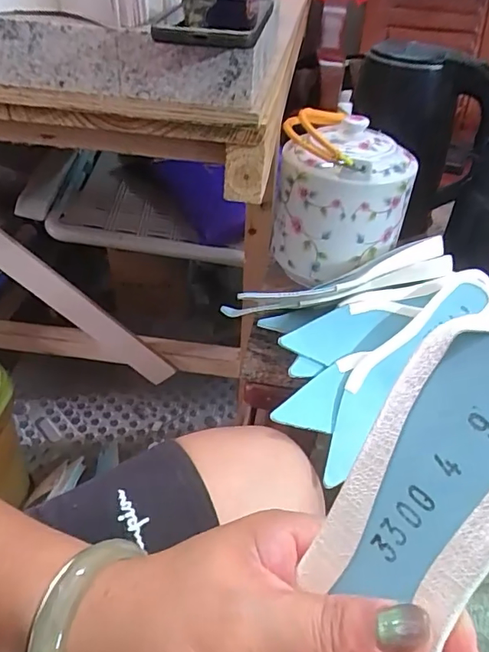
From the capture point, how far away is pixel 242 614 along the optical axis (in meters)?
0.16

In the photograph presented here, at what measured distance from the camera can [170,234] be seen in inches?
42.85

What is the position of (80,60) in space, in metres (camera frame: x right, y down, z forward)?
(-0.138, -0.223, 0.427)

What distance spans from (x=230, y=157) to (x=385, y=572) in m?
0.39

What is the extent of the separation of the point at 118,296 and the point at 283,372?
906 mm

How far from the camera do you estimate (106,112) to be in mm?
448

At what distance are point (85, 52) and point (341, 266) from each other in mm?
334

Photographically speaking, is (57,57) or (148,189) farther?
(148,189)

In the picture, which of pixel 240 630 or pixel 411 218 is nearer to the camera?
pixel 240 630

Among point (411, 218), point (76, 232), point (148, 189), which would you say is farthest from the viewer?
point (148, 189)

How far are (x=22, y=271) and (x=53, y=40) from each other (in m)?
0.47

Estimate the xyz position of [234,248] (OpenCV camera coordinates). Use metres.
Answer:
(-0.022, -0.163, 1.071)

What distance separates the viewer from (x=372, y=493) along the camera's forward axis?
16.9 cm

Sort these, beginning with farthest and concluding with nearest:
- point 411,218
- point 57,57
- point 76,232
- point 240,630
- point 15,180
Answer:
point 15,180
point 76,232
point 411,218
point 57,57
point 240,630

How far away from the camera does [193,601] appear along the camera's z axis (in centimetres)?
16.5

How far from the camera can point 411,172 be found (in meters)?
0.55

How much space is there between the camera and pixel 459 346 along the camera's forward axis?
0.16 meters

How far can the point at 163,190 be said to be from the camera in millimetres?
1247

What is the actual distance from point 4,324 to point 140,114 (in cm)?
63.6

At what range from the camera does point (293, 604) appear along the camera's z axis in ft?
0.53

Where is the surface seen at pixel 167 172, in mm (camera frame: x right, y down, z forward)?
(-183, -364, 1207)

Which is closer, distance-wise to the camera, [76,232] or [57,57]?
[57,57]

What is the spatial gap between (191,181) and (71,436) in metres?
0.62
